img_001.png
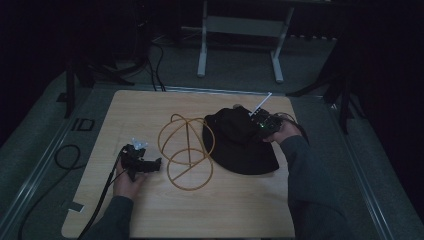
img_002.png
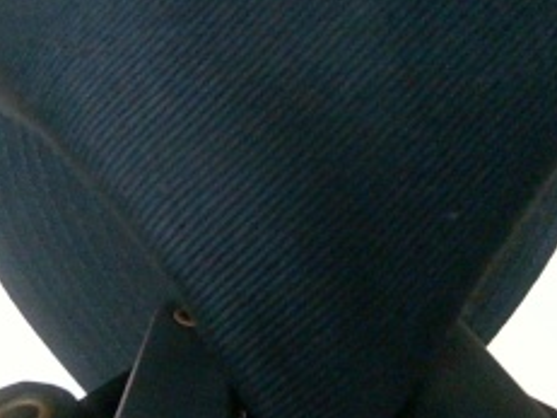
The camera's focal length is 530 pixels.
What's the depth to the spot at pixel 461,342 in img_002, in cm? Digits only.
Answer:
7.7
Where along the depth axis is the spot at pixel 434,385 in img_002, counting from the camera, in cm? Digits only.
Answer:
6.7
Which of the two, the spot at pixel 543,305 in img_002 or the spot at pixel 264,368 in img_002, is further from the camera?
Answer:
spot at pixel 543,305 in img_002
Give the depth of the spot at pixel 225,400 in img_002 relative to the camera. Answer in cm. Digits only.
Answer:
6.4
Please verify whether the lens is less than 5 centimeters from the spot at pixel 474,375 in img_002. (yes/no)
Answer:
no
